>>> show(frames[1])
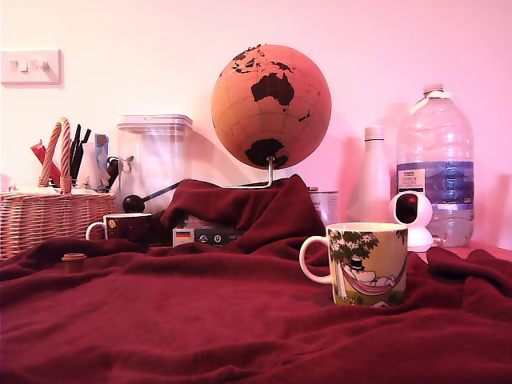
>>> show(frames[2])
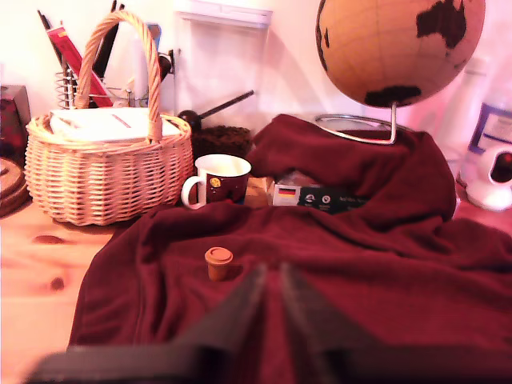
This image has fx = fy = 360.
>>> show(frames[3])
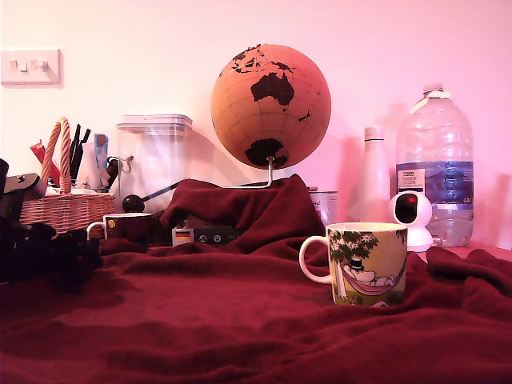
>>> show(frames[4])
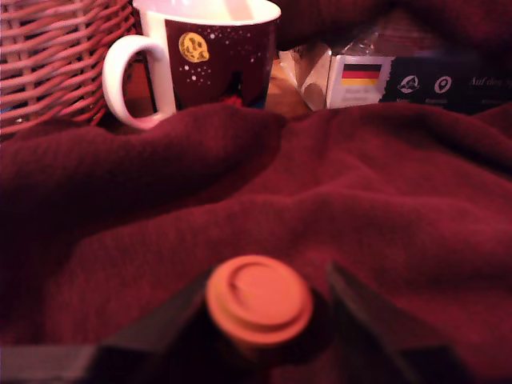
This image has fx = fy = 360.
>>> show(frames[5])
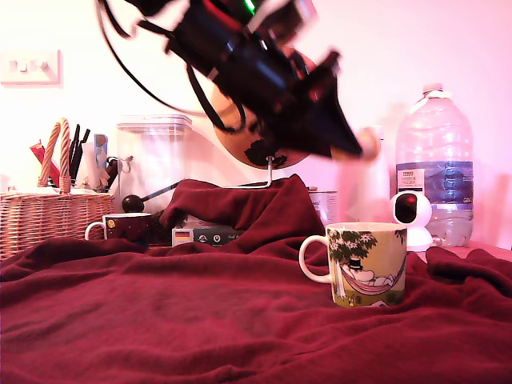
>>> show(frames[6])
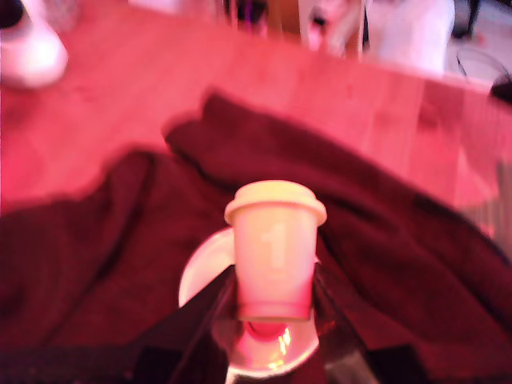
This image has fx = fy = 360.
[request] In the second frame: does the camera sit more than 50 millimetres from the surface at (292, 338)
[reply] yes
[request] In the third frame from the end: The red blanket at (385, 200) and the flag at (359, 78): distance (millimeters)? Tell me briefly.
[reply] I'd say 119 millimetres.
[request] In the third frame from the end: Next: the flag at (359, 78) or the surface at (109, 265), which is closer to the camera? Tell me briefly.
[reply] It looks like the surface at (109, 265) is nearer.
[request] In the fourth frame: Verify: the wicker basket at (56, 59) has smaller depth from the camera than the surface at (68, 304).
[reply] no
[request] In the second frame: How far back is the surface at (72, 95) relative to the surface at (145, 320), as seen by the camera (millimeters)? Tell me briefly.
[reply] Just about 267 millimetres.
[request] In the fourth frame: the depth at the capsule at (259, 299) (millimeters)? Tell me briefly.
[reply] I'd say 100 millimetres.
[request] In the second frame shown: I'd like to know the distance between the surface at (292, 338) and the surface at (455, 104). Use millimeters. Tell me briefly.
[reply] 783 millimetres
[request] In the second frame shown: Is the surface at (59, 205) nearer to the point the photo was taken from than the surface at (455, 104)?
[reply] yes
